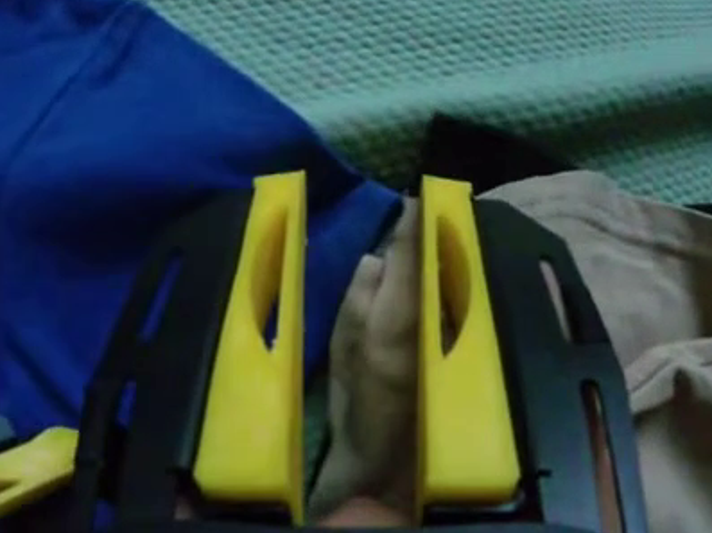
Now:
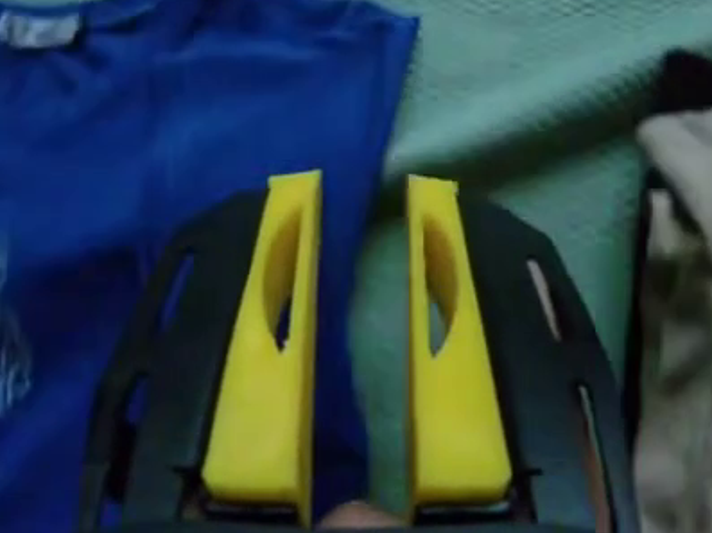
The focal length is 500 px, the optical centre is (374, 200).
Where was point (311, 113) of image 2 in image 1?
[39, 110]
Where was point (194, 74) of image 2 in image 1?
out of view
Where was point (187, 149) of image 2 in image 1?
out of view
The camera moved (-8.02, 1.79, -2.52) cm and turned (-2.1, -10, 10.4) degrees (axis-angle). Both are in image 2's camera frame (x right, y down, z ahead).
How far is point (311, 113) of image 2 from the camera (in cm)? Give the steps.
In image 1: (39, 110)
Lens distortion: too large to triangulate
Estimated depth ≈ 22.2 cm
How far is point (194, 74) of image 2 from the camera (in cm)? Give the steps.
In image 1: out of view, so can't triangulate
Estimated depth ≈ 24.0 cm
